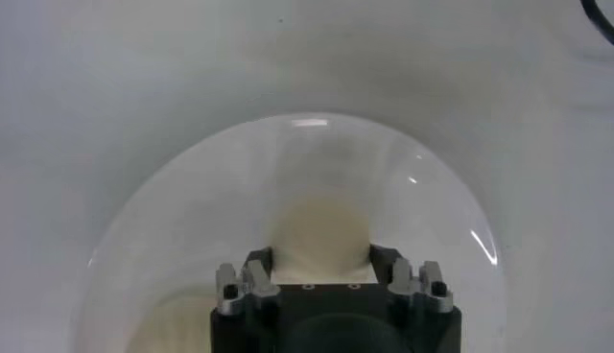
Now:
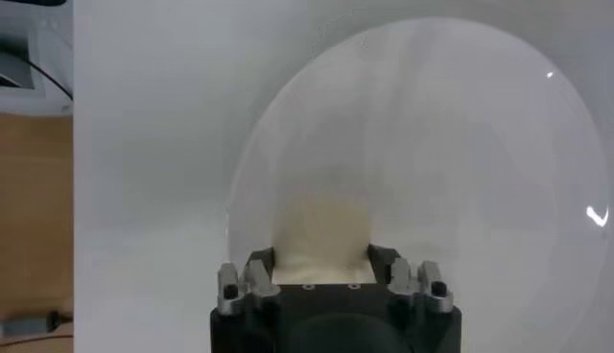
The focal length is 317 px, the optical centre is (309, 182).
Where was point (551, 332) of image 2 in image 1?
out of view
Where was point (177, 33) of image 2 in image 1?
[34, 119]
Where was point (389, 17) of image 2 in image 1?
[276, 105]
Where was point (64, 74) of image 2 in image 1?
out of view
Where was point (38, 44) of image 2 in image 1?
out of view
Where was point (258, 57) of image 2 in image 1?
[129, 145]
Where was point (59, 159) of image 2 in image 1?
out of view
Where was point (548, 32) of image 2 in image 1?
[445, 120]
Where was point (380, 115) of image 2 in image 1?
[263, 207]
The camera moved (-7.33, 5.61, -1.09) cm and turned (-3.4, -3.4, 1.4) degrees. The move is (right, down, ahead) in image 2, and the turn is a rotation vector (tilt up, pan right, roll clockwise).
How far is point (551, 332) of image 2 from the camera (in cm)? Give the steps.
In image 1: out of view, so can't triangulate
Depth by eye ≈ 29.2 cm
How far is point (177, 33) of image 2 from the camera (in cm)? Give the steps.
In image 1: (34, 119)
Lens distortion: small
With the camera's turn undone = (34, 119) rotated by (3.4, 3.4, -1.4) degrees = (61, 109)
Shift in x = 61 - 177 = -116 px
Pixels from centre = 61 - 309 = -248 px
Depth = (focal length · move right - pixels from centre · move ahead) / shift = (317 · (-7.33) - (-248) · (-1.09)) / (-116) = (-2323.61 - 270.32) / (-116) = -2593.93 / (-116) = 22.4 cm
